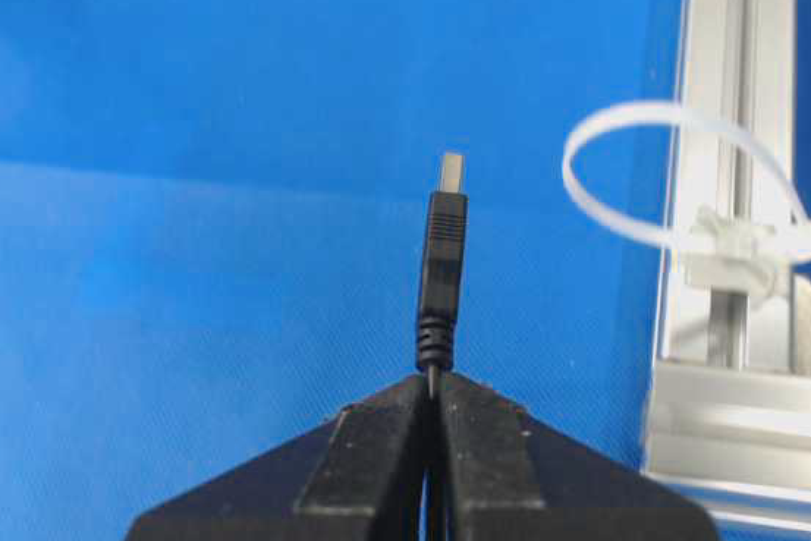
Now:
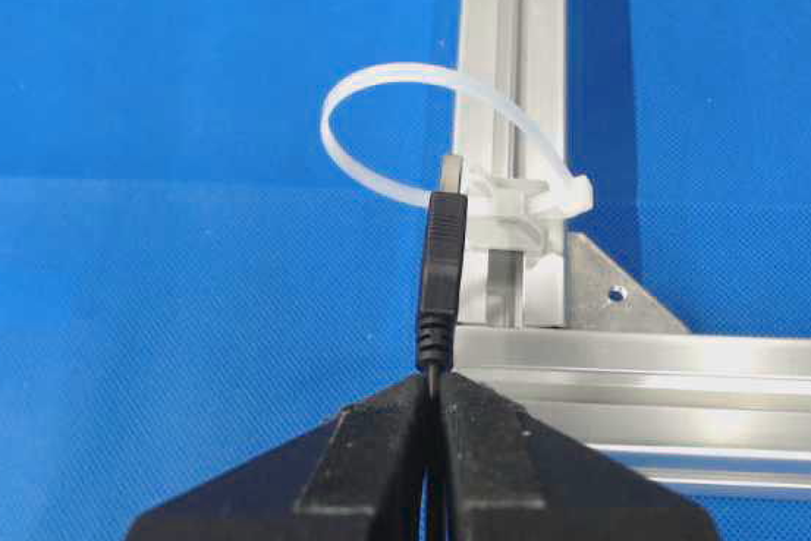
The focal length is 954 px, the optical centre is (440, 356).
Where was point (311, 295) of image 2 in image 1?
[515, 317]
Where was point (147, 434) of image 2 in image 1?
hidden
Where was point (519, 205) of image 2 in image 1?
[747, 247]
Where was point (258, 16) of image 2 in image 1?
[471, 36]
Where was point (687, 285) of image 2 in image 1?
out of view
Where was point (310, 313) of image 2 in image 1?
[513, 335]
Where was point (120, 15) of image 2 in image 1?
[337, 28]
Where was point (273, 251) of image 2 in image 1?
[479, 270]
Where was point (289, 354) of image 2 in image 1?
[492, 374]
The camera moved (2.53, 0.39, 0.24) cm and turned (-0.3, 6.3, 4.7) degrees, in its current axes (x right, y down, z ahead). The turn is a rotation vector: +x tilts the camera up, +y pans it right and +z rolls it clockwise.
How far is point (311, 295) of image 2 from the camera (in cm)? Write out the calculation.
Match in image 1: (515, 317)
Lens distortion: small
With the camera's turn undone = (515, 317) rotated by (0.3, -6.3, -4.7) degrees = (406, 310)
Shift in x = 406 − 311 = 95 px
Pixels from centre = 406 − 440 = -34 px
Depth = (focal length × move right − pixels from centre × move ahead) ÷ shift = (954 × 2.53 − (-34) × 0.24) ÷ 95 = (2413.62 − (-8.16)) ÷ 95 = 2421.78 ÷ 95 = 25.5 cm
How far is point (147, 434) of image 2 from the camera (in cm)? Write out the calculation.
Match in image 1: hidden, so can't triangulate
Depth by eye ≈ 23.5 cm
